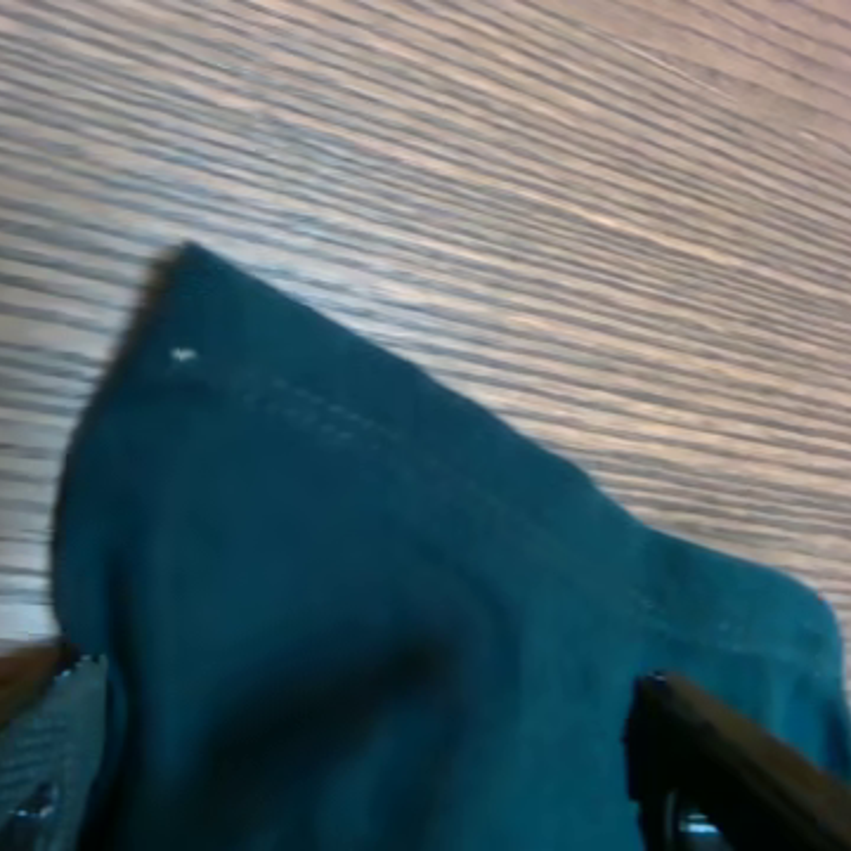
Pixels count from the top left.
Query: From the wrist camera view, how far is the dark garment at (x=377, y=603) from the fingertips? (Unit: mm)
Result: 21
